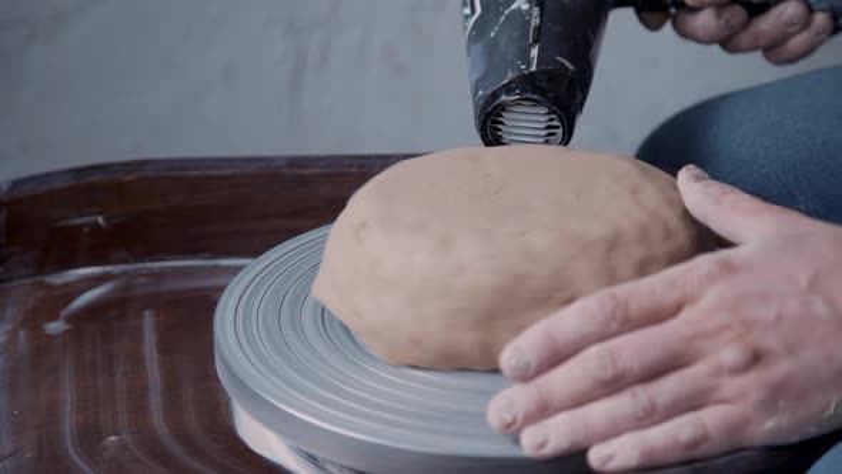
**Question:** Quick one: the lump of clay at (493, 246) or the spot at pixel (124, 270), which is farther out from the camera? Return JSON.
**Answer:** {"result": "spot at pixel (124, 270)"}

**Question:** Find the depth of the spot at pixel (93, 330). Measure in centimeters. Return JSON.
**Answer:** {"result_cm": 94.5}

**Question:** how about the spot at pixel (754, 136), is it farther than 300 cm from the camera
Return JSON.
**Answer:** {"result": false}

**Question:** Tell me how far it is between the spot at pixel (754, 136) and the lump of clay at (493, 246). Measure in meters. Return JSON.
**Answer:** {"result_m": 0.423}

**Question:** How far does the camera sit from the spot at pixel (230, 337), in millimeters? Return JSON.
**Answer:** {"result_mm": 819}

